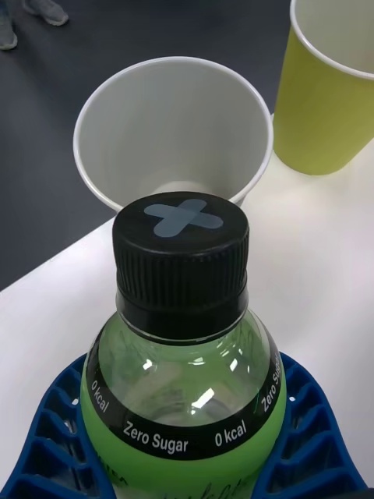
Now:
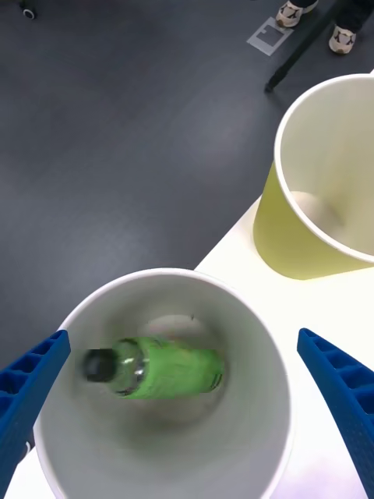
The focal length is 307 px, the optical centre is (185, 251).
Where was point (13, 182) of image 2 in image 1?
[72, 130]
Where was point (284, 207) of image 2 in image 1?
[291, 44]
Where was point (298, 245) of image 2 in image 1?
[300, 88]
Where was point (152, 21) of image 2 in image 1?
[221, 12]
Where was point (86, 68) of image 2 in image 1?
[154, 45]
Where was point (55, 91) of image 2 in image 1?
[124, 61]
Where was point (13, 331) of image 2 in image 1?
[45, 254]
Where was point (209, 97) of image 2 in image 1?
[262, 84]
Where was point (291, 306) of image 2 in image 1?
[293, 193]
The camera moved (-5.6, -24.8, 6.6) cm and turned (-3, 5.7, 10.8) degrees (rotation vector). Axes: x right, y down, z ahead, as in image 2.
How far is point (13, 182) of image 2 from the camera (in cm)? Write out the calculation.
Match in image 1: (72, 130)
Lens distortion: small
Corrected for the turn = (72, 130) rotated by (3, -5.7, -10.8) degrees = (9, 133)
Parallax in y = 133 - 182 = -49 px
Pixels from centre = 133 - 251 = -118 px
Depth = (focal length · move down - pixels from centre · move ahead) / parallax = (307 · (-24.8) - (-118) · 6.6) / (-49) = (-7613.6 - (-778.8)) / (-49) = -6834.8 / (-49) = 139.5 cm
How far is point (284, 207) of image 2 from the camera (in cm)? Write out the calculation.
Match in image 1: (291, 44)
Lens distortion: small
Corrected for the turn = (291, 44) rotated by (3, -5.7, -10.8) degrees = (219, 11)
Parallax in y = 11 - 207 = -196 px
Pixels from centre = 11 - 251 = -240 px
Depth = (focal length · move down - pixels from centre · move ahead) / parallax = (307 · (-24.8) - (-240) · 6.6) / (-196) = (-7613.6 - (-1584)) / (-196) = -6029.6 / (-196) = 30.8 cm
